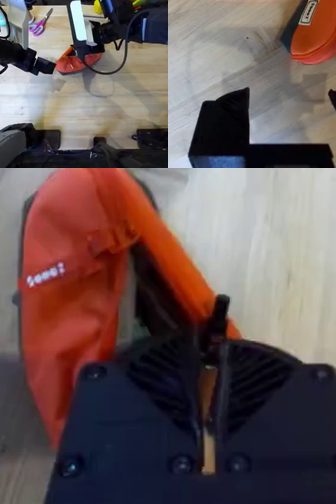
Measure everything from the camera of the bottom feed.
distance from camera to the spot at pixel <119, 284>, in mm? 218 millimetres.
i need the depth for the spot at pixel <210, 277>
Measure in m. 0.316 metres.
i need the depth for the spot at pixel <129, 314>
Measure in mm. 222 millimetres.
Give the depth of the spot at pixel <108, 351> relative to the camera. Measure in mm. 221 millimetres.
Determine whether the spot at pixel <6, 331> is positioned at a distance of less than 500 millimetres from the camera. Yes.
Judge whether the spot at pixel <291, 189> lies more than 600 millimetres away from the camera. No.
